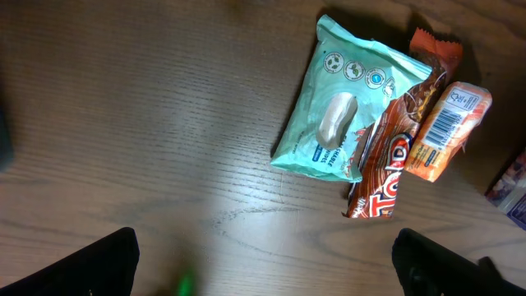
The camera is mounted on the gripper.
how much further forward from the fingertips to the orange packet at [463, 105]
(A) 122 mm
(B) 193 mm
(A) 122 mm
Estimate the vertical offset, in the end effector's frame, from the end-effector axis to the orange packet at [463, 105]. Report lengths in millimeters.
Up by 14 mm
What vertical jog, in the gripper's frame, puts the fingertips in line with the teal packet at [362, 74]?
(A) up by 38 mm
(B) down by 38 mm
(A) up by 38 mm
how far left-right is the orange packet at [463, 105] relative to the hand
(A) left by 150 mm
(B) right by 150 mm
(B) right by 150 mm
